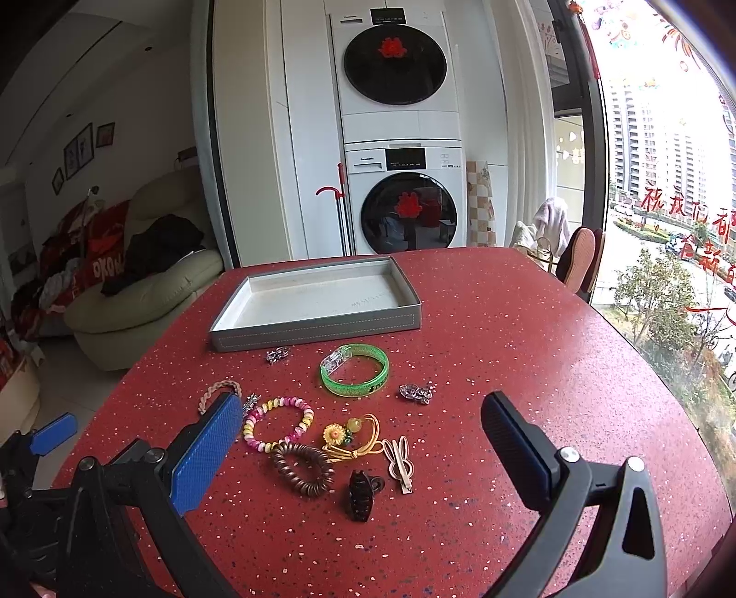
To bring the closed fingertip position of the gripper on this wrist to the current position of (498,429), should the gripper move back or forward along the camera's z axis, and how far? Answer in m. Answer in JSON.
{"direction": "back", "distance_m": 0.042}

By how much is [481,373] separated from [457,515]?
16.5 centimetres

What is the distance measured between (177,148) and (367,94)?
161.4 centimetres

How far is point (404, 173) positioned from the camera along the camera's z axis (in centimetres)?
126.7

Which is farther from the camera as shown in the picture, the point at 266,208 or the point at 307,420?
the point at 266,208

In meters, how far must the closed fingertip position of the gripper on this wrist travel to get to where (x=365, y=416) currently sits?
0.140

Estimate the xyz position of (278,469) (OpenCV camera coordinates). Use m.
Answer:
(-0.064, 0.123, 0.193)

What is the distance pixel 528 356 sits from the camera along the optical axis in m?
0.297

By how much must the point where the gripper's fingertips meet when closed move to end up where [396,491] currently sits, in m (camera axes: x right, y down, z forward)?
(0.027, 0.099, 0.055)

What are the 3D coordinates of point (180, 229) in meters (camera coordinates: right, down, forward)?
(-0.973, -0.456, 1.257)

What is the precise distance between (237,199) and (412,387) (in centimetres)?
116.4

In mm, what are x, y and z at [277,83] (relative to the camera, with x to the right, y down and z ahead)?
(-381, -1060, 941)

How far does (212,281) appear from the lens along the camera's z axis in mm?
1171

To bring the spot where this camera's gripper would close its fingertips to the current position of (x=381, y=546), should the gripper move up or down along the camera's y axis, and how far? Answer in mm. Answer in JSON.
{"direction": "down", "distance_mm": 122}

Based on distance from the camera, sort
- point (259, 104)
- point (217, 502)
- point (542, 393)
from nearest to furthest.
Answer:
point (217, 502), point (542, 393), point (259, 104)

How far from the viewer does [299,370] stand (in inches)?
12.81

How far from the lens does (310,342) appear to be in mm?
372

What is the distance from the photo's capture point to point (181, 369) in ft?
1.135

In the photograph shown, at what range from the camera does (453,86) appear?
3.287ft

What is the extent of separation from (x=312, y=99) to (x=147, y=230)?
43.74 inches

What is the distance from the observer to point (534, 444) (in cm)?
6.7

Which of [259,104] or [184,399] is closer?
[184,399]

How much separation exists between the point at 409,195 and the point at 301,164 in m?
0.581

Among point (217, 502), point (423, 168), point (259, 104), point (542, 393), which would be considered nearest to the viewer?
point (217, 502)

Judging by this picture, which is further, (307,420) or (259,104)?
(259,104)

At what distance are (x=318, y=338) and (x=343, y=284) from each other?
0.601 feet

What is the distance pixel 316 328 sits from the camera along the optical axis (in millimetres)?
362
